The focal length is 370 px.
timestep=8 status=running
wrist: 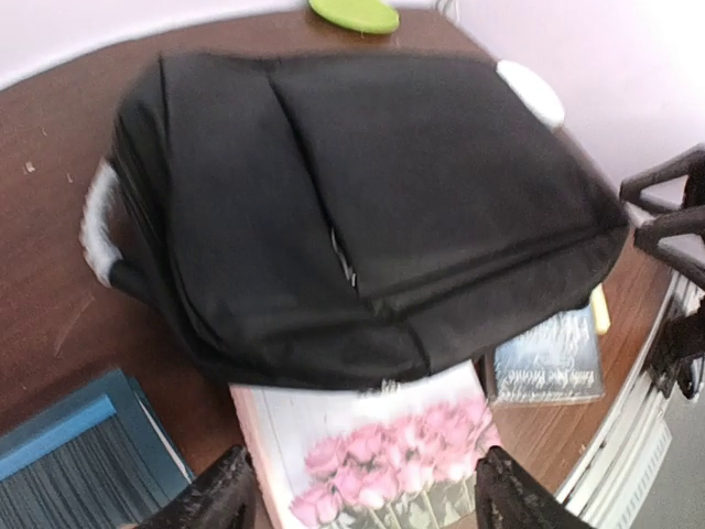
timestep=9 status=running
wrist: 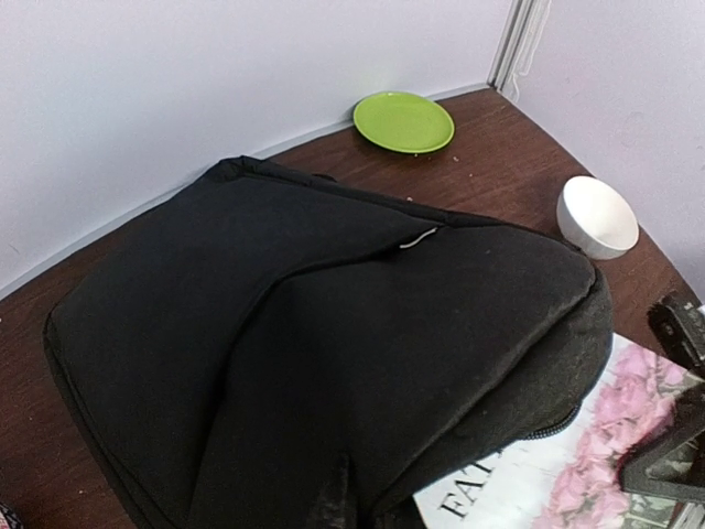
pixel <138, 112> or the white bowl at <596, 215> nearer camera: Pixel <138, 112>.
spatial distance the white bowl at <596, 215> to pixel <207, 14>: 0.534 metres.
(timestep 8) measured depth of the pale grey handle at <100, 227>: 0.213 metres.
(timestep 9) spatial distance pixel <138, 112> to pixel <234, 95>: 0.122 metres.
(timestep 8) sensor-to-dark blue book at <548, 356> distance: 0.306 metres.
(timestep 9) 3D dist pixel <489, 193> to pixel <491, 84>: 0.346 metres.
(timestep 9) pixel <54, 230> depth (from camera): 0.375 metres.
